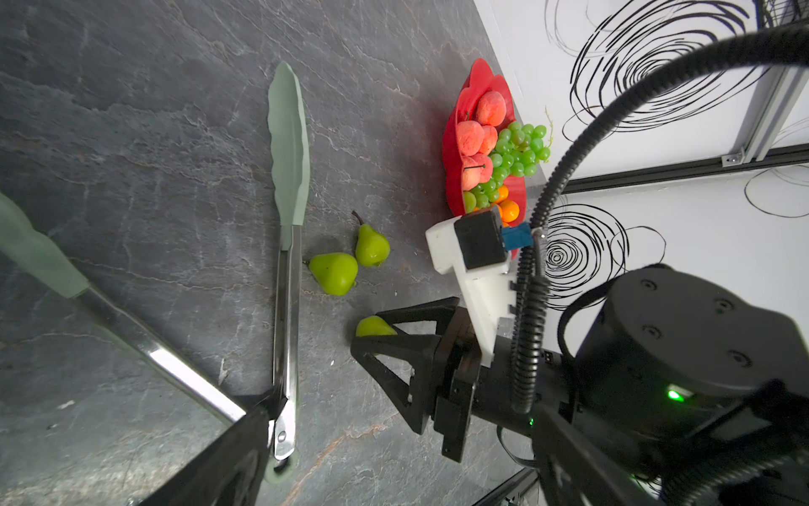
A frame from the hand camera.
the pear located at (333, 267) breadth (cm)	3.0
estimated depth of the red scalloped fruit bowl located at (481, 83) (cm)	37.7
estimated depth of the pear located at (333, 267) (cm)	20.2
